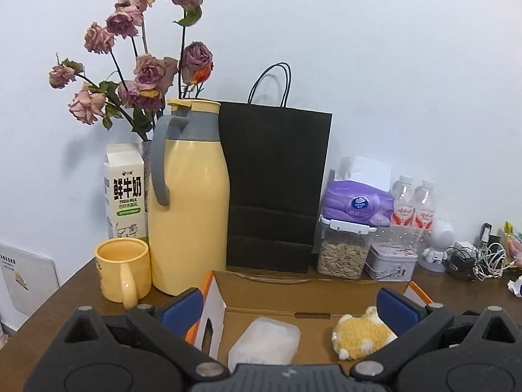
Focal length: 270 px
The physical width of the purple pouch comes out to 81 mm.
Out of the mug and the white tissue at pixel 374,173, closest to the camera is the mug.
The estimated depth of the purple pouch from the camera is 515 mm.
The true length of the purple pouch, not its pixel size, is 135 mm.
